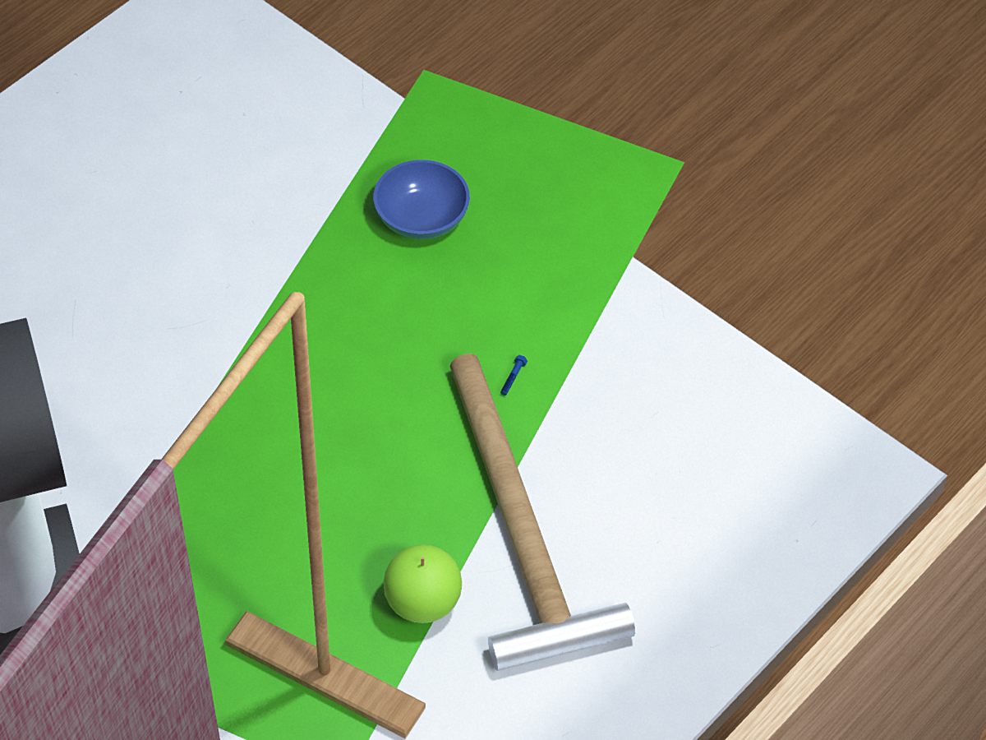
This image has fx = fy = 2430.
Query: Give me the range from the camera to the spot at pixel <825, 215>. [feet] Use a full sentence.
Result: The picture puts the spot at pixel <825, 215> at a depth of 10.7 feet.
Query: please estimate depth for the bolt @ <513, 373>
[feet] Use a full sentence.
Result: The bolt @ <513, 373> appears at a camera distance of 6.6 feet.
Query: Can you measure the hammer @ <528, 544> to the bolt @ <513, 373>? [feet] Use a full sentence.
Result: Measured in 3D, the distance from the hammer @ <528, 544> to the bolt @ <513, 373> is 0.6 feet.
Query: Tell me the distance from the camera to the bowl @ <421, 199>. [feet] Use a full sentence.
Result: The z-distance from the camera to the bowl @ <421, 199> is 7.0 feet.
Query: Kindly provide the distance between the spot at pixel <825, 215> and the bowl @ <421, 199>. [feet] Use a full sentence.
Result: The distance of the spot at pixel <825, 215> from the bowl @ <421, 199> is about 4.1 feet.
